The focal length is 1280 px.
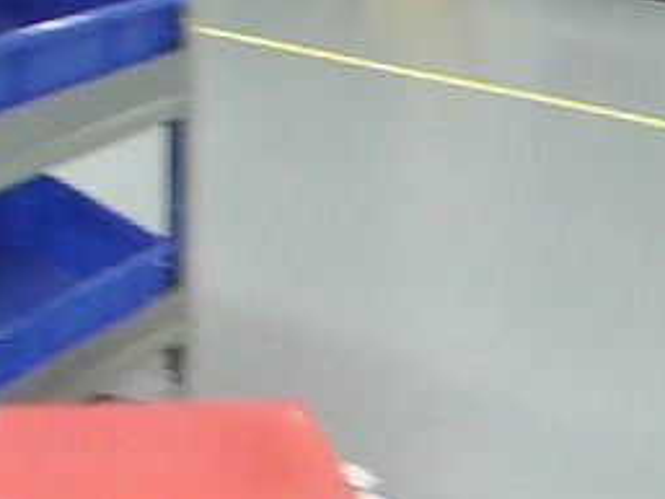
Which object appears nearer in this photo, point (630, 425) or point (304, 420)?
point (304, 420)

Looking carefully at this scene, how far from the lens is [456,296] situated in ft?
8.159

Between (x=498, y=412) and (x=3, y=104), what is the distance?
0.970 metres

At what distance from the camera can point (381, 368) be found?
2.208 meters

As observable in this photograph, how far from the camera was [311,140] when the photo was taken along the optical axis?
10.619 ft

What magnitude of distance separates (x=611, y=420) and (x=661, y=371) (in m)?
0.200

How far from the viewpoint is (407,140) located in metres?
3.269

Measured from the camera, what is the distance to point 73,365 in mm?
1872

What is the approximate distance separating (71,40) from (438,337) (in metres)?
0.976

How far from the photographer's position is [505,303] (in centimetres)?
246.6

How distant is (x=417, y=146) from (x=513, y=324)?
93.8 centimetres

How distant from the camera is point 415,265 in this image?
2597 mm

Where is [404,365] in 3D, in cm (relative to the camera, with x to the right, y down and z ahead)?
(12.3, 20.0, 222.3)

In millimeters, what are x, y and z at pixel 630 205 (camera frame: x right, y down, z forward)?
(646, -95, 2954)

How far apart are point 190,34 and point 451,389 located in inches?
29.70

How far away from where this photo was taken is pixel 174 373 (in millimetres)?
2125

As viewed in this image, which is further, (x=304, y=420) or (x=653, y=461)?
(x=653, y=461)

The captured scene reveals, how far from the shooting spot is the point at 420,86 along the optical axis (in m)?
3.668

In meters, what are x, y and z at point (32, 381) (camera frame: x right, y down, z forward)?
(-0.432, 0.190, 1.812)
